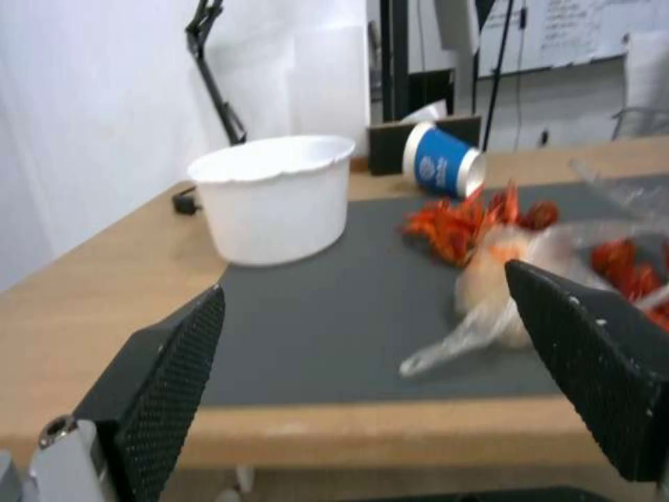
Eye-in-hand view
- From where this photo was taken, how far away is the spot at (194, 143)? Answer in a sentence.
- Measured from the camera, the spot at (194, 143) is 32.6 in away.
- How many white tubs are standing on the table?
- There is one white tub standing on the table.
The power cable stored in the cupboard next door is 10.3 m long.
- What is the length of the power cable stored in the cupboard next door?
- The power cable stored in the cupboard next door is 10.3 m long.
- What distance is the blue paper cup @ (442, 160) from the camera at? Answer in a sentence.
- The range from the camera to the blue paper cup @ (442, 160) is 21.2 in.
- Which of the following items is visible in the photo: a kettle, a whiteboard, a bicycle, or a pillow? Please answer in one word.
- Whiteboard
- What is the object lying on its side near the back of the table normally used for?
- It is normally used for holding a drink.
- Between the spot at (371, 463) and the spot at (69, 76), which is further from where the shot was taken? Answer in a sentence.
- Between the spot at (371, 463) and the spot at (69, 76), the one that lies farther from the camera is the spot at (69, 76).
